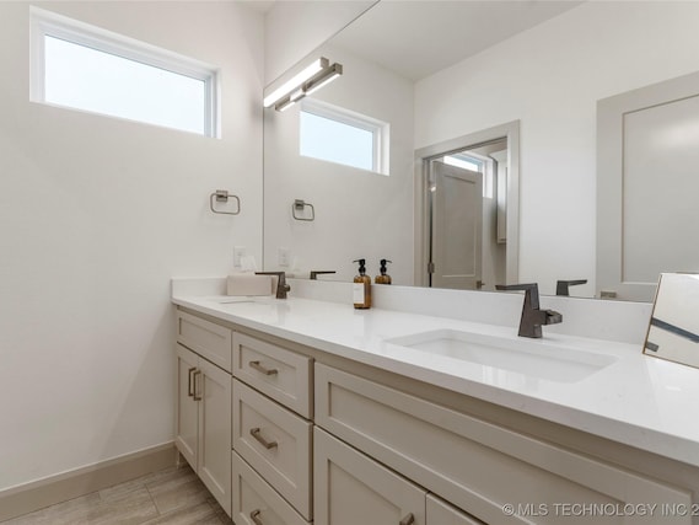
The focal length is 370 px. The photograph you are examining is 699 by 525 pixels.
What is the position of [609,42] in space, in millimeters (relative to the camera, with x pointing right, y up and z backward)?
(673, 570, -980)

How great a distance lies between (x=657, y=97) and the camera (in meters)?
0.92

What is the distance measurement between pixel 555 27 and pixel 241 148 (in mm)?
1644

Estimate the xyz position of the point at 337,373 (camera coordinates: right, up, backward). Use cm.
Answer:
(-3, -27, -88)

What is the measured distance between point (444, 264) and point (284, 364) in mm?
685

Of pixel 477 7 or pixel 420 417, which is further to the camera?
pixel 477 7

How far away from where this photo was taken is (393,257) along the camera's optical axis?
1563mm

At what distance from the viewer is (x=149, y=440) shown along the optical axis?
1.83 m

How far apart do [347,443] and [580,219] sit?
85 cm

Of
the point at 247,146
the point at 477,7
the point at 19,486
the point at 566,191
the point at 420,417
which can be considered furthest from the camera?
the point at 247,146

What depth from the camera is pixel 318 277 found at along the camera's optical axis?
1.97 metres

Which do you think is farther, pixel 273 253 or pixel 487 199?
pixel 273 253

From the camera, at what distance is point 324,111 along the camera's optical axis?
196 cm

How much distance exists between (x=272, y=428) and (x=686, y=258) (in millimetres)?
1143

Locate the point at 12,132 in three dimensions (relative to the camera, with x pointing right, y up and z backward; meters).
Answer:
(-1.41, 0.54, -1.47)

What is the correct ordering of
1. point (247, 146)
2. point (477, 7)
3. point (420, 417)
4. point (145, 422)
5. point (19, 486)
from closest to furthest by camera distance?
point (420, 417) → point (477, 7) → point (19, 486) → point (145, 422) → point (247, 146)

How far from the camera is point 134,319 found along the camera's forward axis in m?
1.79

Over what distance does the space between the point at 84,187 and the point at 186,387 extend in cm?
106

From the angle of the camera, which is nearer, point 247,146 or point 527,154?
point 527,154

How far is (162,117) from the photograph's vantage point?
1.96m

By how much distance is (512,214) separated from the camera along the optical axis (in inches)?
45.9

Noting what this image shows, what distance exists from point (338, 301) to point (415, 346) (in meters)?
0.81

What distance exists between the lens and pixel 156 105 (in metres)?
1.94
